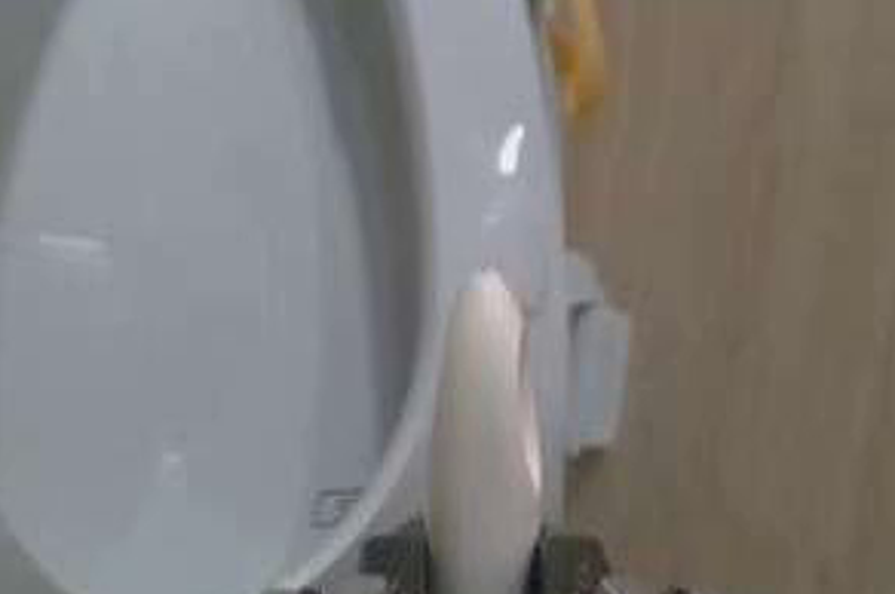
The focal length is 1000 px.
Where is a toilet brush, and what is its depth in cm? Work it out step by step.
Pixel: (491, 466)
Opposite edges: (430, 474), (544, 474)
Apparent size = 544 − 430 = 114 px
True size ≈ 2.0 cm
Depth = focal length × true size / apparent size = 1000 × 2.0 / 114 = 17.5 cm
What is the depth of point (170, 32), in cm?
47.3
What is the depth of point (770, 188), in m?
0.776
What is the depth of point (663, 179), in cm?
86.6
